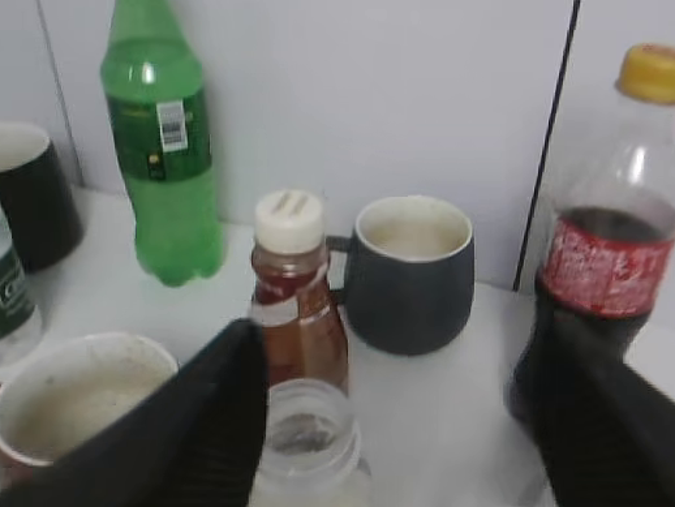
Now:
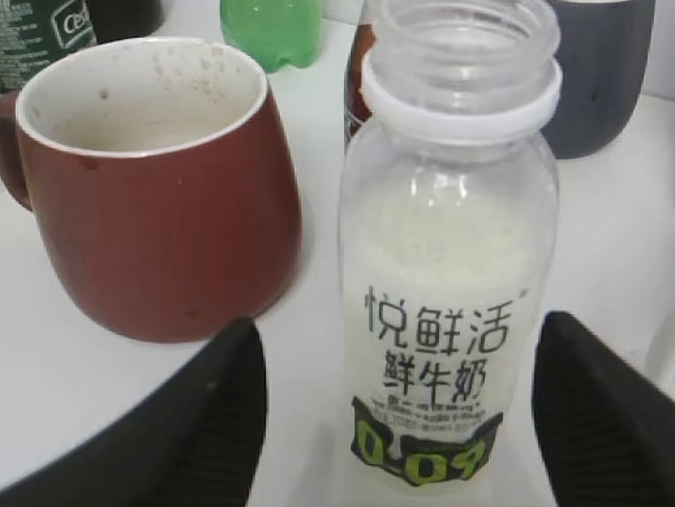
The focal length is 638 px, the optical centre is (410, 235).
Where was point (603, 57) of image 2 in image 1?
[437, 291]
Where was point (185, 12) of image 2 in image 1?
[102, 227]
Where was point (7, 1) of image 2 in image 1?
out of view
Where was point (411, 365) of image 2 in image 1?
out of view
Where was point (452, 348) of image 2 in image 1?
out of view
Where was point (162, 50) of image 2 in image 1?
[96, 344]
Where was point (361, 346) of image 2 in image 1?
out of view
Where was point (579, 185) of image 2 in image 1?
[431, 380]
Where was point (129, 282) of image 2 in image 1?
out of view
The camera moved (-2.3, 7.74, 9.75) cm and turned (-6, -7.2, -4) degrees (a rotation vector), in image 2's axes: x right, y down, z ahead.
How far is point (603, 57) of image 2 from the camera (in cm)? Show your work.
Same point in image 1: (437, 291)
Lens distortion: small
Corrected for the turn = (437, 291) rotated by (6, 7.2, 4) degrees = (516, 229)
Parallax in y = 229 - 57 = 172 px
Pixels from centre = 229 - 235 = -6 px
Depth = (focal length * move down - pixels from centre * move ahead) / parallax = (638 * 7.74 - (-6) * 9.75) / 172 = (4938.12 - (-58.5)) / 172 = 4996.62 / 172 = 29.1 cm
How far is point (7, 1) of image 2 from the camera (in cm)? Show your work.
Same point in image 1: out of view, so can't triangulate
Estimated depth ~ 28.6 cm
